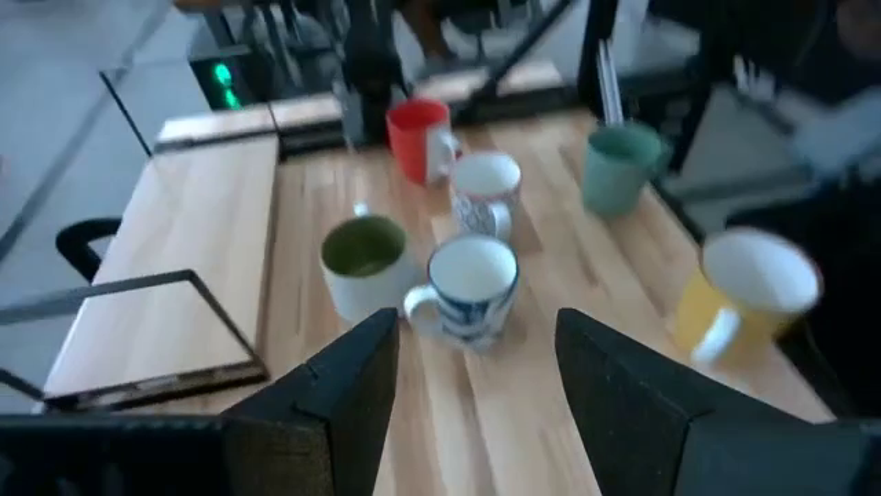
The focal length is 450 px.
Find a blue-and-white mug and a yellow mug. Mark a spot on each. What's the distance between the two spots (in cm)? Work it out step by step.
Blue-and-white mug: at (470, 290), depth ≈ 42.4 cm
Yellow mug: at (753, 288), depth ≈ 39.9 cm
Difference in the image plane ≈ 25.5 cm
Depth difference = 42.4 - 39.9 = 2.5 cm
Distance = √(difference in the image plane² + depth difference²) = √(25.5² + 2.5²) = 25.6 cm
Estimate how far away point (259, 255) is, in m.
0.53
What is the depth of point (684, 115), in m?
0.81
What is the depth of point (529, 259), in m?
0.56
